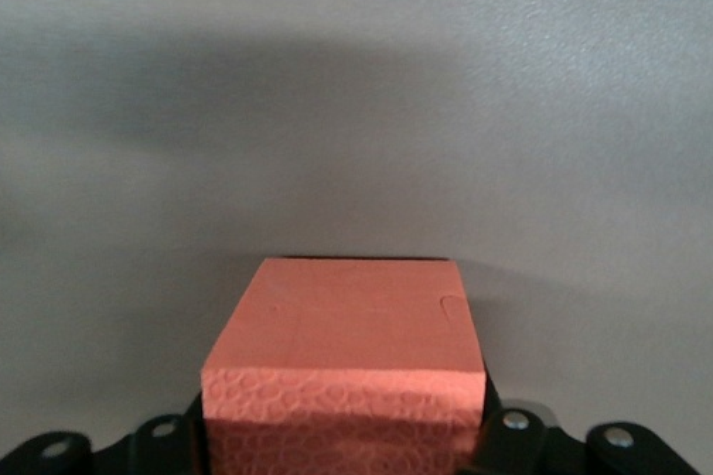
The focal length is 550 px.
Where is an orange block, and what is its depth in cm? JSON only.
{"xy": [345, 373], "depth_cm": 11.5}
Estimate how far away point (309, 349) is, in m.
0.122
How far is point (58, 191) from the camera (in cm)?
17.4
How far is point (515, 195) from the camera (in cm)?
17.1
